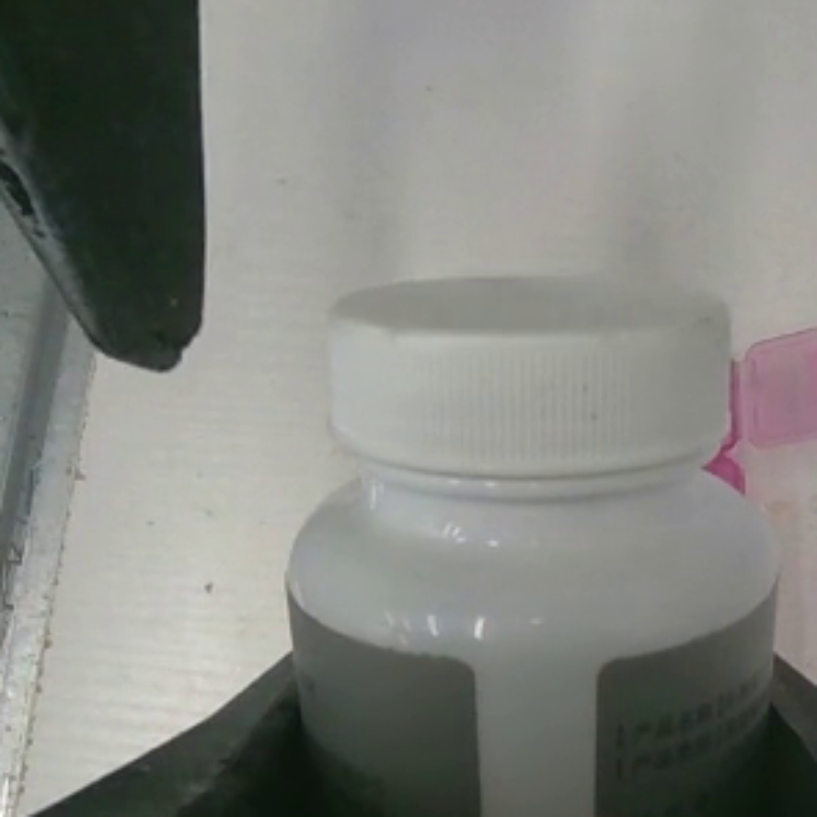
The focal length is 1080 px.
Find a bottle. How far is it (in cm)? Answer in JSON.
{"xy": [531, 603], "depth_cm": 9.2}
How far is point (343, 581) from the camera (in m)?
0.099
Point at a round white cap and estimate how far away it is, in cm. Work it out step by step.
Position in the image: (465, 376)
Edges: (332, 379), (727, 379)
Size in pixels = 727 − 332 = 395 px
True size ≈ 3.6 cm
Depth = focal length × true size ÷ size in pixels = 1080 × 3.6 ÷ 395 = 9.8 cm
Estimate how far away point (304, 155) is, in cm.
30.5
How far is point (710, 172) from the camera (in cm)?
30.8
